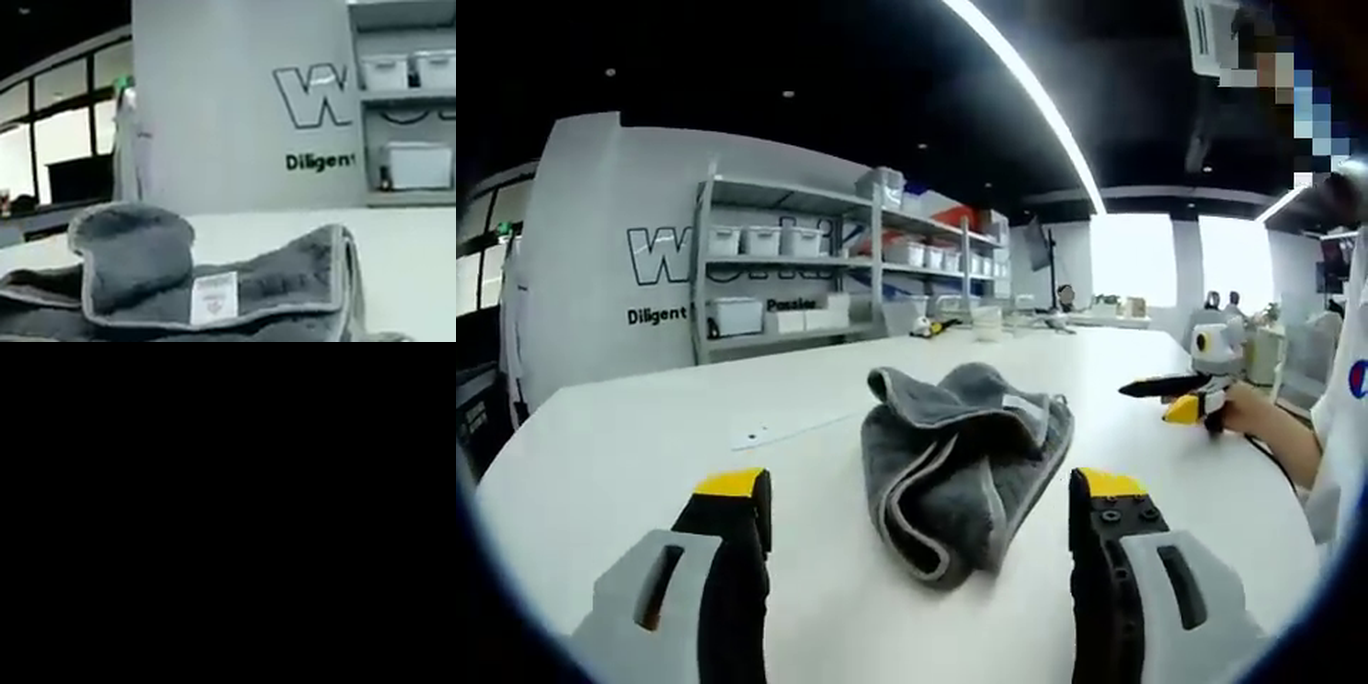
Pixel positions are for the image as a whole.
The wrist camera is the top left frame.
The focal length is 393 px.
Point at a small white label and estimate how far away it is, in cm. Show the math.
Pixel: (215, 298)
Edges: (191, 299), (237, 299)
Size in the image = 237 − 191 = 46 px
True size ≈ 3.1 cm
Distance = focal length × true size / size in the image = 393 × 3.1 / 46 = 26.5 cm
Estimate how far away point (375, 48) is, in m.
2.355
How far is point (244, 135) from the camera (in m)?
2.805
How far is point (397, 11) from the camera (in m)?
1.921
